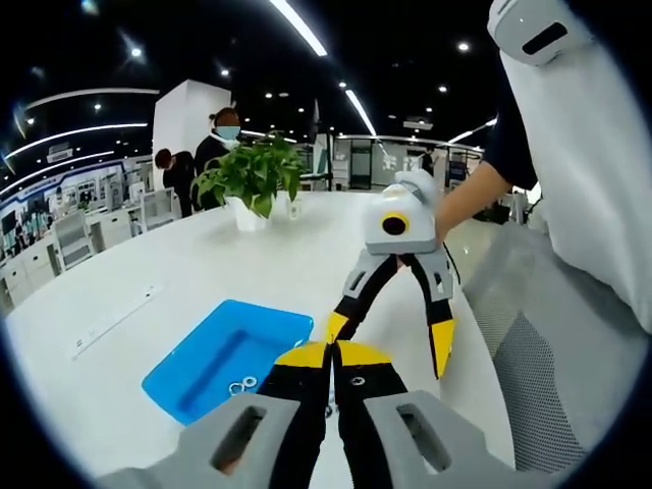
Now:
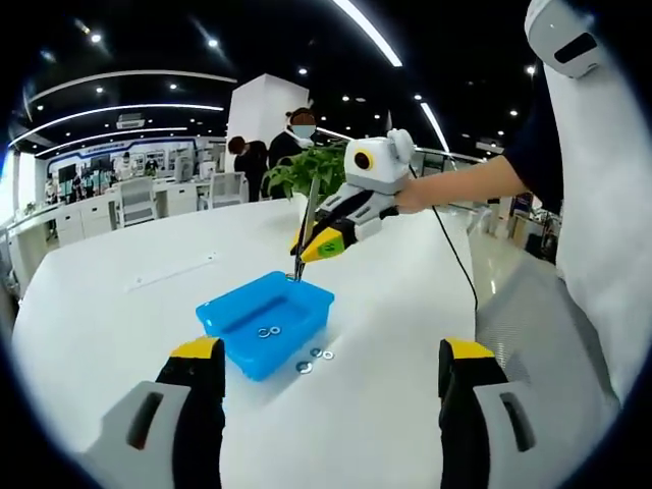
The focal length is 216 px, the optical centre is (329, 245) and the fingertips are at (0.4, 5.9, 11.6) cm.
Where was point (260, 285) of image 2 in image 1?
[213, 323]
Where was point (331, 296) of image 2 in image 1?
[310, 322]
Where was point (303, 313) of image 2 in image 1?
[273, 348]
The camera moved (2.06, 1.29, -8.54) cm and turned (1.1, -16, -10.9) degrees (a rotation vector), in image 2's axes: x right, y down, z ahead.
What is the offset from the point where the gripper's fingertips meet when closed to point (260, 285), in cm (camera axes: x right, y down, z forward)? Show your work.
Same point in image 1: (213, 323)
Lens distortion: too large to triangulate
Estimated depth ≈ 33.4 cm
Right of the camera ≈ -11.3 cm
Down from the camera ≈ 6.5 cm
From the fingertips = (right, down, depth) − fingertips = (-11.3, 6.5, 33.4) − (0.4, 5.9, 11.6) = (-11.7, 0.6, 21.8) cm
Between the fingers? no
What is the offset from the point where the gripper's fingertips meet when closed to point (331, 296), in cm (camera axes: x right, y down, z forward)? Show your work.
Same point in image 1: (310, 322)
Lens distortion: small
Corrected for the turn = (310, 322) rotated by (-1.1, 16, 10.9) degrees = (356, 328)
Disparity in y = 328 − 296 = 32 px
Pixels from centre = 328 − 245 = 83 px
Depth = (focal length × move down − pixels from centre × move ahead) / disparity = (216 × 1.29 − 83 × (-8.54)) / 32 = (278.64 − (-708.82)) / 32 = 987.46 / 32 = 30.9 cm
Right of the camera ≈ 0.2 cm
Down from the camera ≈ 7.5 cm
From the fingertips = (right, down, depth) − fingertips = (0.2, 7.5, 30.9) − (0.4, 5.9, 11.6) = (-0.2, 1.6, 19.3) cm
Between the fingers? no
